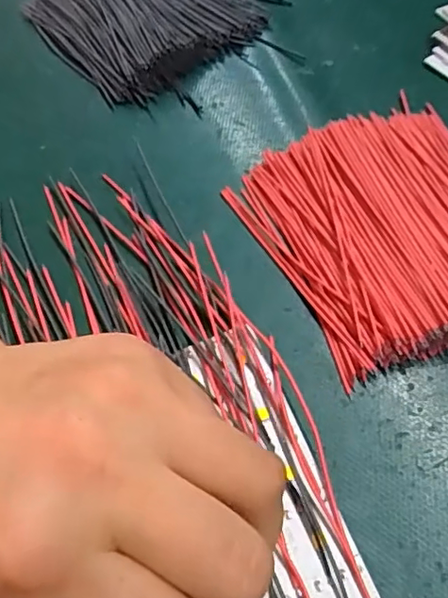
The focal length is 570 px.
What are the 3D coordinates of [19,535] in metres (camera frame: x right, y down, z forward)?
(-0.039, 0.045, 0.109)

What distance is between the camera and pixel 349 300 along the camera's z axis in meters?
0.220

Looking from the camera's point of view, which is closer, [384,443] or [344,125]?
[384,443]

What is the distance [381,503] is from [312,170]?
146 millimetres

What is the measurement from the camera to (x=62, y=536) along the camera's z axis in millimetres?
112

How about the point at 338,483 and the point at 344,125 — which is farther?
the point at 344,125

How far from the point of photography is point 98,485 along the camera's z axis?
4.65 inches

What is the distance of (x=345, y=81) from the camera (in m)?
0.310

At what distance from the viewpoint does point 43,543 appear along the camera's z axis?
0.110 metres

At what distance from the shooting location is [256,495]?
14.0cm

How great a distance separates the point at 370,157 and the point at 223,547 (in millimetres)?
183

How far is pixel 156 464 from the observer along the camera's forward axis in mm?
130

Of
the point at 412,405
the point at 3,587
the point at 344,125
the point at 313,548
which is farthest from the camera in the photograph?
the point at 344,125

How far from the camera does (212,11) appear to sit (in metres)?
0.346

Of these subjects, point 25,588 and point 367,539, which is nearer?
point 25,588

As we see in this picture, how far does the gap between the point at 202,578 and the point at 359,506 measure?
82mm

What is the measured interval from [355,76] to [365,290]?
0.149m

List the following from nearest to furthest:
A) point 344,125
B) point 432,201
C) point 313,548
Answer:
point 313,548 < point 432,201 < point 344,125

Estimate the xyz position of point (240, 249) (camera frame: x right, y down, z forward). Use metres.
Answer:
(0.011, -0.030, 0.347)

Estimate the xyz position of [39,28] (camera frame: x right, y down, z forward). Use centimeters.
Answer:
(-11.1, -16.4, 36.4)

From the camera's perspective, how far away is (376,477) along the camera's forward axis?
0.190 metres

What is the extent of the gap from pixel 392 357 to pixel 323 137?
111mm

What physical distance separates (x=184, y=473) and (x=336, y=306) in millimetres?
110
